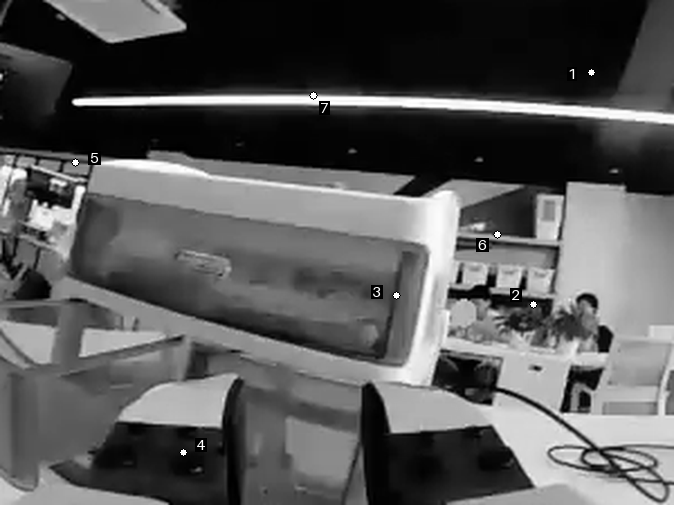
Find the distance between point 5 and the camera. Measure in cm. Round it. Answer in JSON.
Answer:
{"value_cm": 518}
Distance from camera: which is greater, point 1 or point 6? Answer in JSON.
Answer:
{"value": "point 6"}
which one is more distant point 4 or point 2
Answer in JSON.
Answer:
{"value": "point 2"}
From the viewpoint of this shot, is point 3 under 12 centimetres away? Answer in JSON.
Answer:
{"value": false}
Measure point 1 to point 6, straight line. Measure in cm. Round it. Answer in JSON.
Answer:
{"value_cm": 230}
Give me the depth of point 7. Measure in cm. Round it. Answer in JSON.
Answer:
{"value_cm": 412}
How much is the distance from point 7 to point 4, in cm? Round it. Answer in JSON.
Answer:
{"value_cm": 430}
